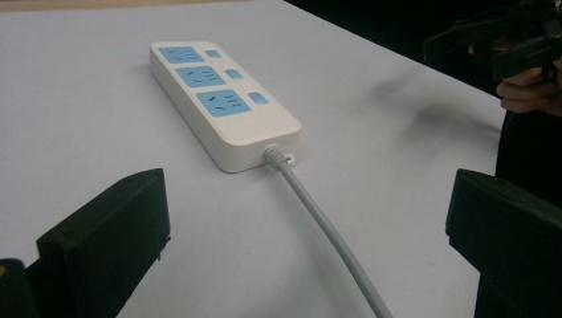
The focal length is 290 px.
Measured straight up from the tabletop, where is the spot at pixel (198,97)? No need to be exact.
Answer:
0.03 meters
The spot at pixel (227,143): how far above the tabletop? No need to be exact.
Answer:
0.03 meters
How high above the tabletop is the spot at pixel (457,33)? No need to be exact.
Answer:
0.10 meters
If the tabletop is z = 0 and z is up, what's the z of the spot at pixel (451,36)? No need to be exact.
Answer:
0.09 meters
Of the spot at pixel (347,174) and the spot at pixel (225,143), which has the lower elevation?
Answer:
the spot at pixel (347,174)
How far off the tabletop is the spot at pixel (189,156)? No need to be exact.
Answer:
0.00 meters
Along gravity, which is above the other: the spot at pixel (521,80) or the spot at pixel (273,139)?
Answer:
the spot at pixel (521,80)
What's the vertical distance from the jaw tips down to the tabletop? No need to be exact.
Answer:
0.08 meters
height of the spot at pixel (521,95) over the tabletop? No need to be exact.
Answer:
0.07 meters
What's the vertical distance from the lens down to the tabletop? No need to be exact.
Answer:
0.15 meters
